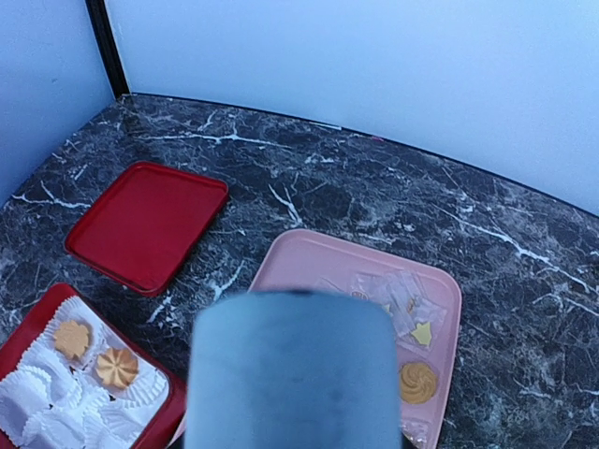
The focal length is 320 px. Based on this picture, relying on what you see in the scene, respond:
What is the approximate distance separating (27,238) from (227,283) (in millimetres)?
338

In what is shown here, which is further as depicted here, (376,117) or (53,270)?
(376,117)

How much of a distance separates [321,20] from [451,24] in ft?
0.634

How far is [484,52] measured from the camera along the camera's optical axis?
0.353 meters

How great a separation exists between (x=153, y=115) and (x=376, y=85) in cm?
41.6

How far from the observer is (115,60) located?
60.0 centimetres

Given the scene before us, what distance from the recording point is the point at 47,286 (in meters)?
0.328

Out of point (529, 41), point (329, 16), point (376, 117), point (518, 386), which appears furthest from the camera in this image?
point (376, 117)

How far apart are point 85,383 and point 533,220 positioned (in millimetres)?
615

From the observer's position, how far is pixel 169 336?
30.0 centimetres

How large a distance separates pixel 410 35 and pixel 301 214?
1.002ft

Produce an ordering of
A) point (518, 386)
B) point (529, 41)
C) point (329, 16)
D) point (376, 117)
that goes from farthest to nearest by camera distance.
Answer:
point (376, 117)
point (329, 16)
point (529, 41)
point (518, 386)

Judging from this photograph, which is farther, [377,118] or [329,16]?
[377,118]

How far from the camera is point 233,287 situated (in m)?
0.338

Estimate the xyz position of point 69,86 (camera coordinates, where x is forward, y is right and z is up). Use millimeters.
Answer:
(534, -477, 300)

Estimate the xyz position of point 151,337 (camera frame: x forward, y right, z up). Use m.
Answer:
(0.299, -0.145, -0.116)

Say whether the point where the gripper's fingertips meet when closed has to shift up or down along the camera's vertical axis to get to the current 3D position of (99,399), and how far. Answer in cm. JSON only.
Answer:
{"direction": "down", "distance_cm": 11.3}

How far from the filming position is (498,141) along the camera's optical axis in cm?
44.0

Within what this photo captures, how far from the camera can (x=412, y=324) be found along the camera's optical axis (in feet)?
0.981

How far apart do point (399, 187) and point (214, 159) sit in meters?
0.275

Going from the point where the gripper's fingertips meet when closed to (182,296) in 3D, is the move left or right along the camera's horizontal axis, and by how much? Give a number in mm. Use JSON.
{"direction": "left", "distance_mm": 119}

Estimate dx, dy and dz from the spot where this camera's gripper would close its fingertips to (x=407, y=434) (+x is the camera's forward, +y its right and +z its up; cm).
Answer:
(13.7, 10.3, -13.4)

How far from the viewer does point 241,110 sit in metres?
0.560

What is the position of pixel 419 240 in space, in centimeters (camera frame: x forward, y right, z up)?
(37.5, 15.9, -1.9)

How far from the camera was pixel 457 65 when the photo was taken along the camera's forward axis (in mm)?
387

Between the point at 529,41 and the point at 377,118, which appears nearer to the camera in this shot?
the point at 529,41

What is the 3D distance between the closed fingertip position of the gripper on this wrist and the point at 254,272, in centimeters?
25.9
